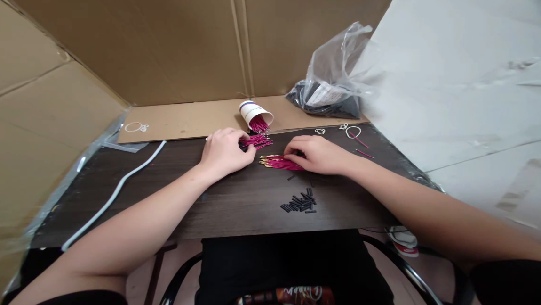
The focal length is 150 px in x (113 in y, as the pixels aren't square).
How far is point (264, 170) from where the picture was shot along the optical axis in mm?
342

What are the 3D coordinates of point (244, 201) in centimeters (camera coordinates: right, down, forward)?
(-5.3, 13.0, 29.1)

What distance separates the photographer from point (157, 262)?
0.701 metres

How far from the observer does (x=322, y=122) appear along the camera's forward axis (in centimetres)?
44.9

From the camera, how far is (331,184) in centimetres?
32.1

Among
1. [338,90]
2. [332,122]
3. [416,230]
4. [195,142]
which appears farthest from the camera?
[332,122]

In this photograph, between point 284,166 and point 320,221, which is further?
point 284,166

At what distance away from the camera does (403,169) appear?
1.174ft

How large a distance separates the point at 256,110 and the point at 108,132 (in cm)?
45.2

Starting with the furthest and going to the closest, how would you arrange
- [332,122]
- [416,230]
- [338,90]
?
[332,122]
[338,90]
[416,230]

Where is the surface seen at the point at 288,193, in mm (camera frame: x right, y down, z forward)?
(37, 110, 303)

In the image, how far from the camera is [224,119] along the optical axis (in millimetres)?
443

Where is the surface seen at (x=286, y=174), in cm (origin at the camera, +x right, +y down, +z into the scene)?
(3.5, 6.5, 33.7)

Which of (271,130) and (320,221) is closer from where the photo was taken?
(320,221)

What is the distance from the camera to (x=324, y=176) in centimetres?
33.4

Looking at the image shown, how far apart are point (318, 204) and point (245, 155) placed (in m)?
0.192

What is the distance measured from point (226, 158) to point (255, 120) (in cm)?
19.6

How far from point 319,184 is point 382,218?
13.3 centimetres

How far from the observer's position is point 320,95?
0.373 m

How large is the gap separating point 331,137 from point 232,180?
0.301 meters

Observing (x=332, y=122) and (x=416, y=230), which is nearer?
(x=416, y=230)

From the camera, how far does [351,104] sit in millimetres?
415

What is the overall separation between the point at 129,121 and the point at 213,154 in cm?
37.4
